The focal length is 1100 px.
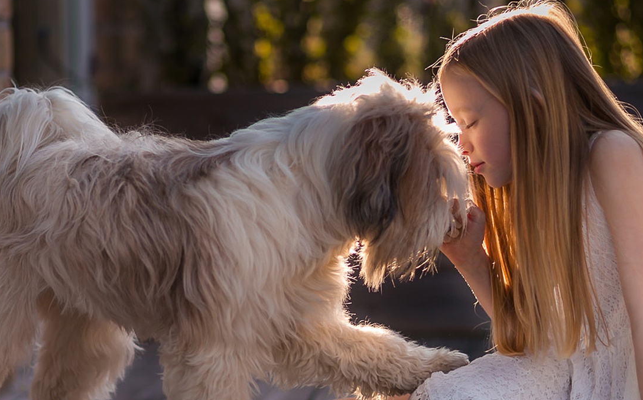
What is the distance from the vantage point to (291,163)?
2712 mm

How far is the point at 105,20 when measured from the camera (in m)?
5.89

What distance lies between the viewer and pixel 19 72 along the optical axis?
5822 millimetres

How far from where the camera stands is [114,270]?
2.72 meters

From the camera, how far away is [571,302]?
116 inches

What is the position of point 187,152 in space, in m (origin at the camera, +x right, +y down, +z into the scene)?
(-0.35, -0.12, 2.82)

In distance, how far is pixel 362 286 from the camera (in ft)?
17.0

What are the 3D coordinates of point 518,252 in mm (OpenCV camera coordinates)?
(519, 139, 2971)

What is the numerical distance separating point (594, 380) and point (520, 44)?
0.92m

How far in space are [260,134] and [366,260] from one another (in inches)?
16.3

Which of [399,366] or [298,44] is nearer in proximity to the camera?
[399,366]

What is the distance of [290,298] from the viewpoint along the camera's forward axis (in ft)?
9.02

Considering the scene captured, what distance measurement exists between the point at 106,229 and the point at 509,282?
1.15 meters

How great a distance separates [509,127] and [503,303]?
511mm

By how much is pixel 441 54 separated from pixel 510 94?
269 centimetres

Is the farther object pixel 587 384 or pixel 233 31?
pixel 233 31

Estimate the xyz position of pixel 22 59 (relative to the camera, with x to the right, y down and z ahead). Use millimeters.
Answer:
(-1598, -749, 5785)

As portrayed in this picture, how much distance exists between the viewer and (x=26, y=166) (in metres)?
2.89

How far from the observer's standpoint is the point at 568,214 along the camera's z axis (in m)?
2.92

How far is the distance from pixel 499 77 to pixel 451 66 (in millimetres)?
155
